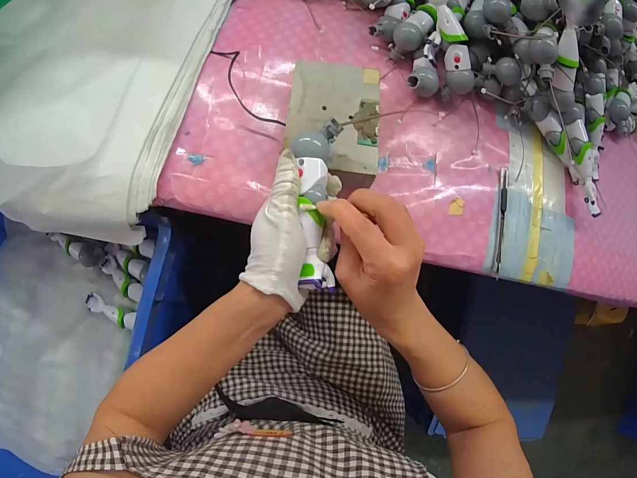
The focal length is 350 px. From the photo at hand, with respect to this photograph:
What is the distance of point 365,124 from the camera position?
0.33m

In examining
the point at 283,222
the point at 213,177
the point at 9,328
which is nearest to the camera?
the point at 283,222

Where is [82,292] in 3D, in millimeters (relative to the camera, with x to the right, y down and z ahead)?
(-408, 103, 508)

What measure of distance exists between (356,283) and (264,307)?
75 millimetres

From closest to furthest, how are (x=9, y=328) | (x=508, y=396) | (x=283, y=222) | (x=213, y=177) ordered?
1. (x=283, y=222)
2. (x=213, y=177)
3. (x=9, y=328)
4. (x=508, y=396)

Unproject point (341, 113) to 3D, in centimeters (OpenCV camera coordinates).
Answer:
(2.4, -12.3, 33.3)

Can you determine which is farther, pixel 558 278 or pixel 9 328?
pixel 9 328

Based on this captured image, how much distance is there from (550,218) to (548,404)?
752 mm

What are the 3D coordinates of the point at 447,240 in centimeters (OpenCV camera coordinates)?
(14.5, 0.4, 37.5)

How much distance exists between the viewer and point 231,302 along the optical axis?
0.27m

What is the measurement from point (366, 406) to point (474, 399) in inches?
7.39

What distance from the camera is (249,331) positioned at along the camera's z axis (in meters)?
0.28

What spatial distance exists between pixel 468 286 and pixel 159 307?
28.44 inches

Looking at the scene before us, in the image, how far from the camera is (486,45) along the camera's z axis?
1.288 ft

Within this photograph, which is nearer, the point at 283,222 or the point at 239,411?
the point at 283,222

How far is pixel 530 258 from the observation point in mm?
378

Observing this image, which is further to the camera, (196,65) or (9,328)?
(9,328)

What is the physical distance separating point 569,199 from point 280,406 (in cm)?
46.9

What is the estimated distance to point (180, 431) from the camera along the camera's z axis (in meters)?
0.42

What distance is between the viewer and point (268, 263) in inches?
10.30

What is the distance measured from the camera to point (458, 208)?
1.232 ft

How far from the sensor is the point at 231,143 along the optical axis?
0.38m

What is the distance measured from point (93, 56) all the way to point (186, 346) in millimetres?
429
